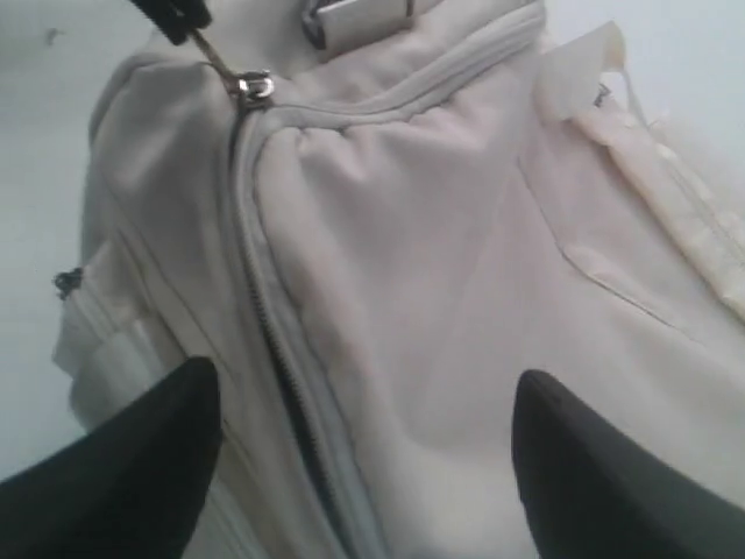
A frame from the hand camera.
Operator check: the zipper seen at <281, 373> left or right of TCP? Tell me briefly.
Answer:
For the zipper seen at <281, 373>, it's left.
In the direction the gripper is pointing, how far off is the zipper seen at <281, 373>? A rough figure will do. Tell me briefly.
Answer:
Still 47 millimetres.
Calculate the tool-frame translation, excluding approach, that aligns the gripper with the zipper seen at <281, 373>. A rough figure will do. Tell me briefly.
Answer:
You'd move 26 millimetres to the left and 20 millimetres down.
